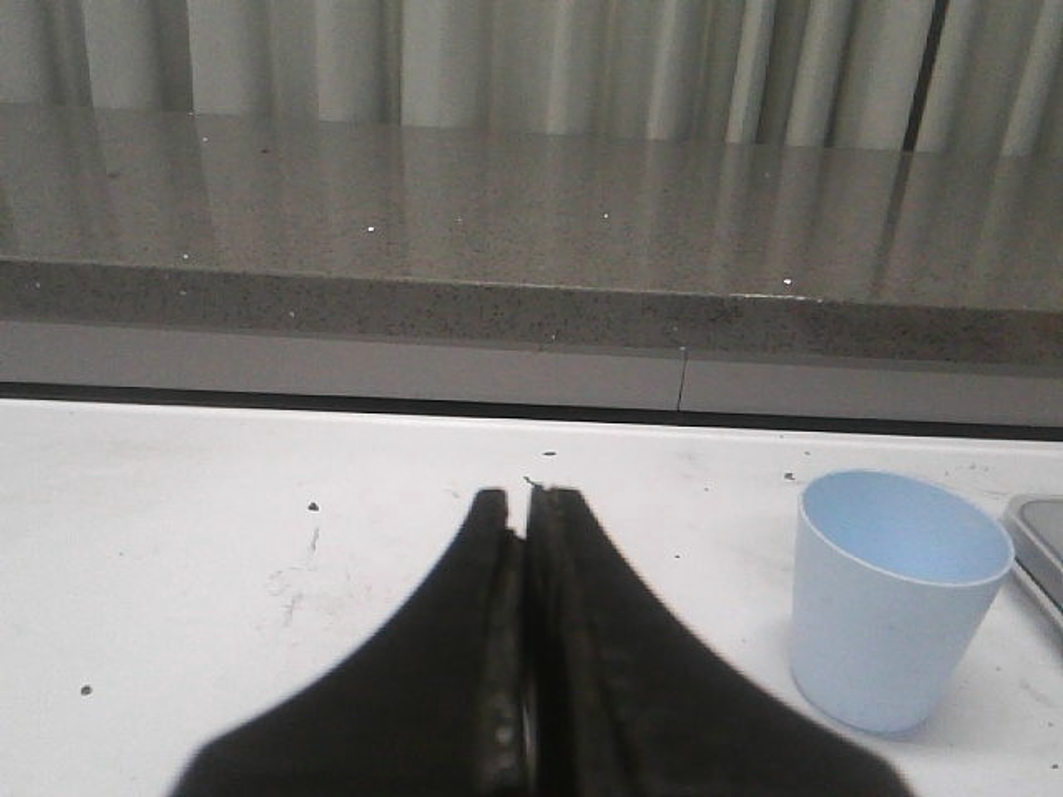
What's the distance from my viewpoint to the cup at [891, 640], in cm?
29.8 centimetres.
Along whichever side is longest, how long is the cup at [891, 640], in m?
0.101 metres.
